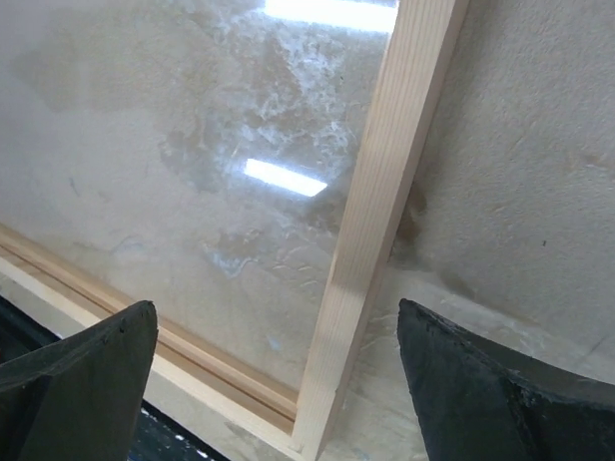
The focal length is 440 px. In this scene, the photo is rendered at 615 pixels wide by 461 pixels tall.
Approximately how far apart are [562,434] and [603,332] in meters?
0.101

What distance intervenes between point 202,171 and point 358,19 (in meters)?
0.095

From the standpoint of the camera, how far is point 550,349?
15.4 cm

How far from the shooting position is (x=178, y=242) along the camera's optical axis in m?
0.223

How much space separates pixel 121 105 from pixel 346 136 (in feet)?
0.390

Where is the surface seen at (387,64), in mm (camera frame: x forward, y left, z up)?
(128, -23, 48)

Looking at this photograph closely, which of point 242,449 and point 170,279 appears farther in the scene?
point 242,449

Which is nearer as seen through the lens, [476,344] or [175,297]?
[476,344]

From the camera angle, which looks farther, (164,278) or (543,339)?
(164,278)

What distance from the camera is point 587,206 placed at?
134 mm

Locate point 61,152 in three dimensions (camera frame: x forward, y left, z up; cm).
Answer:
(24.2, 14.3, 4.5)

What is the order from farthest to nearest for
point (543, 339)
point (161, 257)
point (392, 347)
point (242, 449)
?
1. point (242, 449)
2. point (161, 257)
3. point (392, 347)
4. point (543, 339)

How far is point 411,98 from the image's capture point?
128mm

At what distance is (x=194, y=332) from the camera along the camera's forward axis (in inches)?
9.52

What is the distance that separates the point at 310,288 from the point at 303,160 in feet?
0.189

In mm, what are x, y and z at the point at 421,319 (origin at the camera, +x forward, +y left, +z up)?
(125, -32, -25)

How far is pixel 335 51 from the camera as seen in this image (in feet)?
0.500

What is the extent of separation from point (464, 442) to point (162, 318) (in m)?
0.197

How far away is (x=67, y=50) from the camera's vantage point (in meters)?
0.212

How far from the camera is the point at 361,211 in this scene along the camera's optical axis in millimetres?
149

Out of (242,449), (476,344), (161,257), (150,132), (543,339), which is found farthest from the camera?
(242,449)

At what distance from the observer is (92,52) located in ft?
0.670

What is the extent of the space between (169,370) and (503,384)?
198 mm
